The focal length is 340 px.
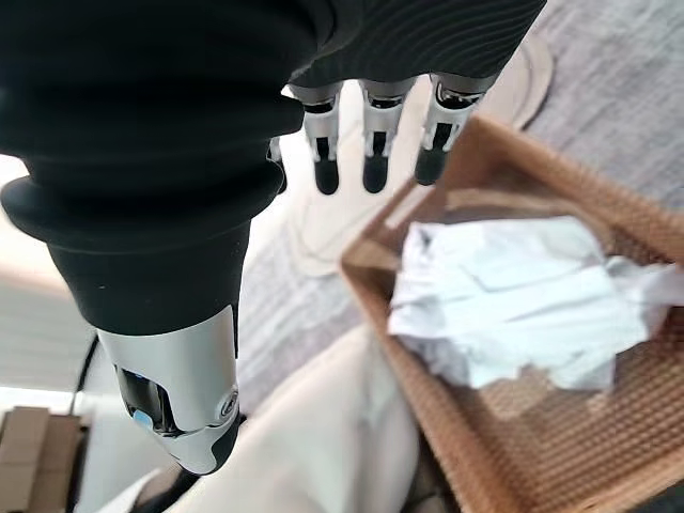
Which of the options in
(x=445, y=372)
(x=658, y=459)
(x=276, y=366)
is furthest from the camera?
(x=276, y=366)

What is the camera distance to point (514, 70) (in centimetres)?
65.5

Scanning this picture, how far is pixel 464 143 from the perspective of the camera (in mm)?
433

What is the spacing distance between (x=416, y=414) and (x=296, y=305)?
58.7cm

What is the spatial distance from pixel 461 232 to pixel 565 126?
35.2 cm

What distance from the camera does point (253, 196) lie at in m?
0.062

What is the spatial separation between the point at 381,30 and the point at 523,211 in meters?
0.443

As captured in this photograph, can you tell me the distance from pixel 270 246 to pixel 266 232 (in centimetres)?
7.3

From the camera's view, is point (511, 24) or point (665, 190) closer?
point (511, 24)

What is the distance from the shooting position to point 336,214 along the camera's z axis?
2.951 ft

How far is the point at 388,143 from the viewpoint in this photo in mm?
147

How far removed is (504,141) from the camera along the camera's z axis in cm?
41.3

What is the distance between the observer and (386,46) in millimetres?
84

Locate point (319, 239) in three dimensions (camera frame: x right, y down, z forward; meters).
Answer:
(-0.023, -0.090, 0.914)

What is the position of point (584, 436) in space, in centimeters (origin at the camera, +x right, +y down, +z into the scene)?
(25.0, 16.0, 32.6)

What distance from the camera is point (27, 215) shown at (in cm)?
5.0

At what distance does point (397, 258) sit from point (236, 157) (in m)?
0.482

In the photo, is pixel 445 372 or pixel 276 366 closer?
pixel 445 372

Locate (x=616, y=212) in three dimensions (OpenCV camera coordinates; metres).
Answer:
(0.290, -0.061, 0.337)

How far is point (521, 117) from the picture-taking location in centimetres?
61.5

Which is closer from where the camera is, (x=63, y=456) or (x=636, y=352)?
(x=636, y=352)

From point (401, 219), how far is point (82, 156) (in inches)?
18.11

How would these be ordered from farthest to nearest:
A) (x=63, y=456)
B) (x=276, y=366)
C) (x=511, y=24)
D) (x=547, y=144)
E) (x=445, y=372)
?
1. (x=63, y=456)
2. (x=276, y=366)
3. (x=547, y=144)
4. (x=445, y=372)
5. (x=511, y=24)
